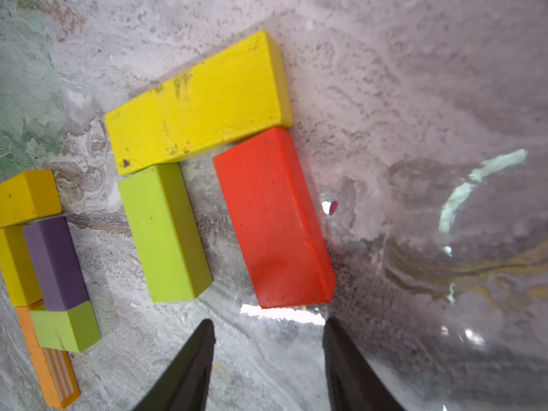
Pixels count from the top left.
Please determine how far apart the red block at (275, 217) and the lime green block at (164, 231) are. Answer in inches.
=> Approximately 2 inches.
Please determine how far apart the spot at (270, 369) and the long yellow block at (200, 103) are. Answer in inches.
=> Approximately 5 inches.
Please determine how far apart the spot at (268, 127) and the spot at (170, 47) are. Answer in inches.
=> Approximately 3 inches.
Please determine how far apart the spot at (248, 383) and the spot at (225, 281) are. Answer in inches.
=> Approximately 2 inches.
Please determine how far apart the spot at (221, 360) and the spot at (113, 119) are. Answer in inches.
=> Approximately 5 inches.
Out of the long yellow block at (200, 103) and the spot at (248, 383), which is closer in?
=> The long yellow block at (200, 103) is closest.
